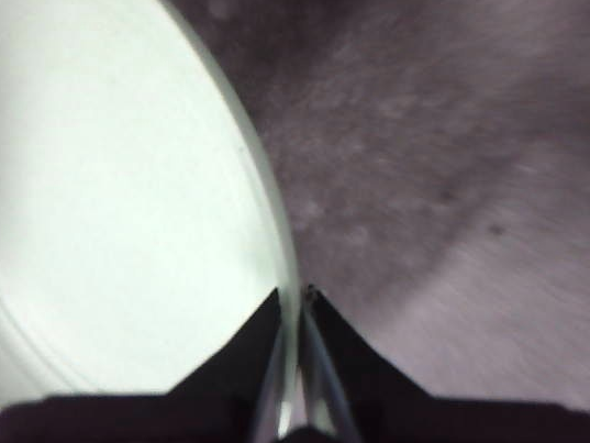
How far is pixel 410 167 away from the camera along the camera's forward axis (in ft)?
0.665

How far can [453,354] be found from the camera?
0.715 ft

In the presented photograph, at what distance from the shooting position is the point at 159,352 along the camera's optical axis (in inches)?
7.15

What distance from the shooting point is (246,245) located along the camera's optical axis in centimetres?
14.5

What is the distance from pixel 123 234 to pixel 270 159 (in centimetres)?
7.3

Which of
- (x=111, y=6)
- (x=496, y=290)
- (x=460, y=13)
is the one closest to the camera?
(x=111, y=6)

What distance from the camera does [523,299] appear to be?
205mm

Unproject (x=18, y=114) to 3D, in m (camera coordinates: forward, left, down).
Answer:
(0.174, 0.097, -0.037)

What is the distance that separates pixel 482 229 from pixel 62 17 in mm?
167

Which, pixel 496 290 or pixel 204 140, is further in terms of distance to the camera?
pixel 496 290

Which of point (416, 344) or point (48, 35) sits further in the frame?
point (416, 344)

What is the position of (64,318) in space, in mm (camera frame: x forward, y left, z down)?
(208, 95, 40)

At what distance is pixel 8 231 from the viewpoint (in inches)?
8.10

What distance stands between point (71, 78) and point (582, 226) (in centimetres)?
19.0

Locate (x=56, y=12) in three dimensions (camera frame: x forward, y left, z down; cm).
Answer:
(14.3, 6.9, -6.1)

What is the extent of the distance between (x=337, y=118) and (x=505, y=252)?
0.088 meters

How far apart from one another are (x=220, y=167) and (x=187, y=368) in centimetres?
7.7

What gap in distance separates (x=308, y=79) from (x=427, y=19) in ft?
0.170

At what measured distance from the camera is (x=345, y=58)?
19.8cm

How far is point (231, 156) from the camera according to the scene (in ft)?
0.442

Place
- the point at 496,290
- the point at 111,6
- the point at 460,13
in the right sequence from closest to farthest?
the point at 111,6 < the point at 460,13 < the point at 496,290

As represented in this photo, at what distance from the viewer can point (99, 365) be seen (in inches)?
8.03
